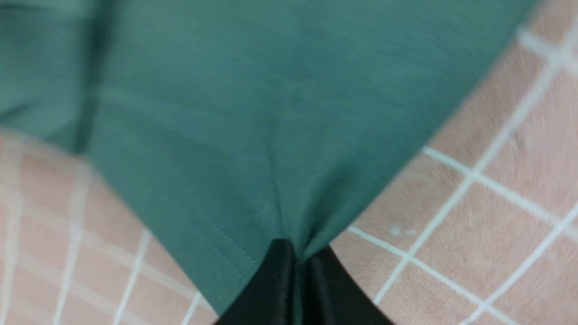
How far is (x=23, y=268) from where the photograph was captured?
240 millimetres

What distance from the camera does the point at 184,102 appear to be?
0.15 metres

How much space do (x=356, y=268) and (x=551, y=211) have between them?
8.5cm

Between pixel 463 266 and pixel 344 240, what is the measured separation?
0.05 metres

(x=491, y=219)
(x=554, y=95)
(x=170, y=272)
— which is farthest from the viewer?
(x=170, y=272)

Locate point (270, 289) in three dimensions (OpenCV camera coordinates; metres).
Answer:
(-0.004, 0.026, 0.087)

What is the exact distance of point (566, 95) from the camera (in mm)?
139

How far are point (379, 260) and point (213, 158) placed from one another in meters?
0.09

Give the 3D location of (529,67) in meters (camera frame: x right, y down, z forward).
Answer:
(0.076, -0.032, 0.131)

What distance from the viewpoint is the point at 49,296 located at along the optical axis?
24.8 cm

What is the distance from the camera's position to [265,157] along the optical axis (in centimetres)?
15.3

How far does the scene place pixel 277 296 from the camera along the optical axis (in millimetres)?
84

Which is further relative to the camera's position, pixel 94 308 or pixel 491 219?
pixel 94 308

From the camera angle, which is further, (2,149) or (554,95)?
(2,149)

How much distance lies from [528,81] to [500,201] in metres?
0.05

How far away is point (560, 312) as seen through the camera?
0.602ft

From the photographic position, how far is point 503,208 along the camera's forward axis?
0.544 feet

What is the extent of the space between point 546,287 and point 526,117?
0.277ft

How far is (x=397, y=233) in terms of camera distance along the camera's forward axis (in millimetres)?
178

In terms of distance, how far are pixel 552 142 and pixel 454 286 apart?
77 millimetres

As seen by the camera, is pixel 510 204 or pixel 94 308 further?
pixel 94 308

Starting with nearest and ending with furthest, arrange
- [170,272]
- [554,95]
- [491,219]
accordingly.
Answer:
1. [554,95]
2. [491,219]
3. [170,272]

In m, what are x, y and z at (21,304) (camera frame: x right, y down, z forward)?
(-0.169, 0.086, 0.256)
